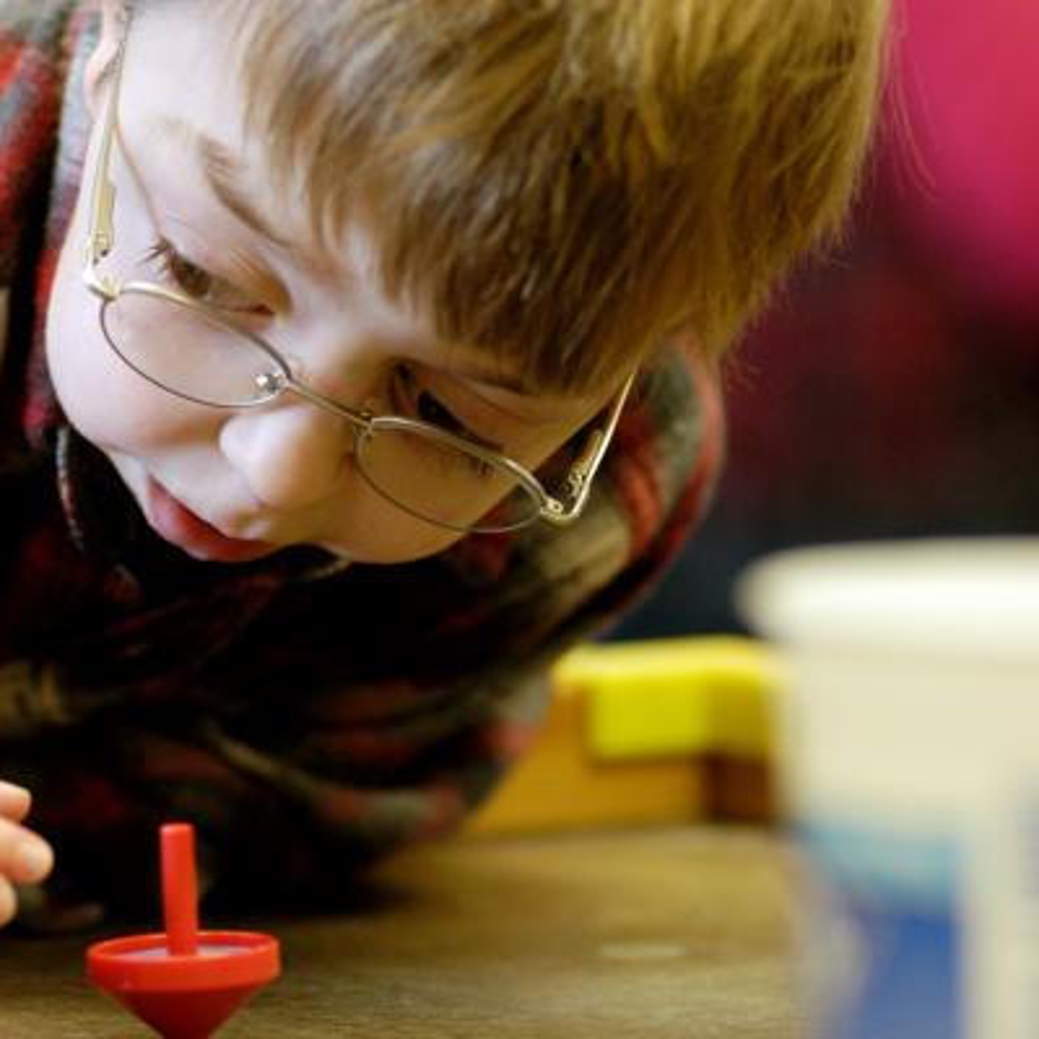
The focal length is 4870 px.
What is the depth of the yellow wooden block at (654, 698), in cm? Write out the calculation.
Opposite edges: (555, 680), (778, 682)
Physical span ≈ 5.3 cm
Span in the image = √((778 - 555)² + (682 - 680)²) = 223 px
Depth = focal length × physical span / span in the image = 4870 × 5.3 / 223 = 115.7 cm
